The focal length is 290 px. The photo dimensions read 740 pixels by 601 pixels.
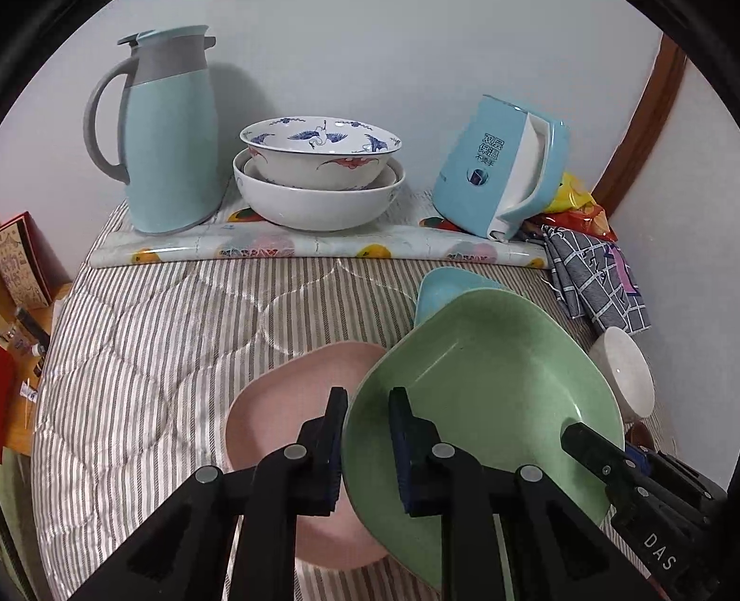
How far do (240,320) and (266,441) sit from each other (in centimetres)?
10.9

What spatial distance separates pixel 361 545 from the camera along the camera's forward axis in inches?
5.28

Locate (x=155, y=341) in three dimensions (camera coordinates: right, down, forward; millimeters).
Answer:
(-186, 31, 200)

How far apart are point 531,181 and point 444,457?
0.342 meters

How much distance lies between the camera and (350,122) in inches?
13.53

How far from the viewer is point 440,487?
0.217 ft

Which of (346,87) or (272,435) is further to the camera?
(346,87)

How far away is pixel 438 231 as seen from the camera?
35.3cm

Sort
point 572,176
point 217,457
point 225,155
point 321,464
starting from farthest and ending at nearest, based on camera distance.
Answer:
point 572,176 > point 225,155 > point 217,457 > point 321,464

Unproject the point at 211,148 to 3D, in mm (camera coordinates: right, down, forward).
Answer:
(-176, -176, 259)

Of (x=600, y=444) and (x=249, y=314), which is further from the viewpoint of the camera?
(x=249, y=314)

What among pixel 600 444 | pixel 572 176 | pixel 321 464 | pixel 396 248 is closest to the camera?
pixel 321 464

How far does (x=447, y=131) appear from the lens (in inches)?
15.80

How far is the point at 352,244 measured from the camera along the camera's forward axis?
29.5 cm

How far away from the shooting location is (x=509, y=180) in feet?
1.033

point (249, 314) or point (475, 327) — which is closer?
point (475, 327)

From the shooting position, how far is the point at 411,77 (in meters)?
0.325

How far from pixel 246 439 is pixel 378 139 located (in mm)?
353

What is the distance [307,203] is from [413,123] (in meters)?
0.265

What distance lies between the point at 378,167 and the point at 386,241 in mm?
79

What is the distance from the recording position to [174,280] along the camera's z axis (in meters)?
0.242

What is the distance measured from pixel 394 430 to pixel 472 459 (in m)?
0.031

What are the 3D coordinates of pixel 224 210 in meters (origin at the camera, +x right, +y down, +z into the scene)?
(-0.183, -0.117, 0.322)
